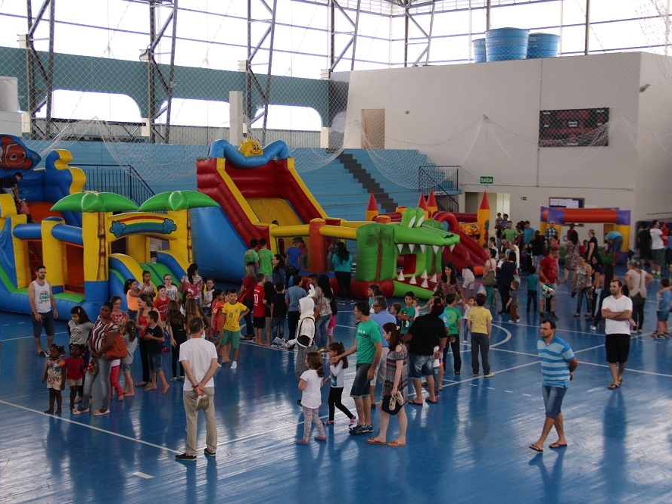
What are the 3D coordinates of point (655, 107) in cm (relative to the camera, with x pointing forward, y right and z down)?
(2447, 941, -426)

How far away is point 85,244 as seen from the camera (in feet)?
44.3

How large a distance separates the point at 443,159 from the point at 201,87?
846 cm

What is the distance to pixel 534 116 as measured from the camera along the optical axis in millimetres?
26178

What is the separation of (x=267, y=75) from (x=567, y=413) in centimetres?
2063

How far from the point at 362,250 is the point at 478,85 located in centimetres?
1336

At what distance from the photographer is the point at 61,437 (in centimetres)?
847

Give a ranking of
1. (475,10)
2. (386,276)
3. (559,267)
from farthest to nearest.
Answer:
(475,10)
(559,267)
(386,276)

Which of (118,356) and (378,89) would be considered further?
(378,89)

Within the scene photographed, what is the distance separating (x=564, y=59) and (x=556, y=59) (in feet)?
0.86

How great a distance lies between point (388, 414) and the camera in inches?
320

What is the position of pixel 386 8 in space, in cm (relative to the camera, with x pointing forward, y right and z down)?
(3128, 188, -909)

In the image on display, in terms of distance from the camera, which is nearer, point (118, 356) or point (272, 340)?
point (118, 356)

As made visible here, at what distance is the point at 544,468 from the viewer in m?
7.65

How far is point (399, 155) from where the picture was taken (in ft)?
93.8

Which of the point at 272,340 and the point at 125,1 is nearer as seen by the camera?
the point at 272,340

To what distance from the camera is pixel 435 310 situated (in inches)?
376

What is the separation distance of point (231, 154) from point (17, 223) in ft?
17.4

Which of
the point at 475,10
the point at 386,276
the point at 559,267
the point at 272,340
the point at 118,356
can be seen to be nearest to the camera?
the point at 118,356

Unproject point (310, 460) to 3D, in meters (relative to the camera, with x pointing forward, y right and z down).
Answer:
(7.86, -0.24, 1.95)

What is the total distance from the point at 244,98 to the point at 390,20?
751 centimetres

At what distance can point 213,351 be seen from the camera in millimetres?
7664

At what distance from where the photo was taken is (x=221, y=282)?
1863 centimetres
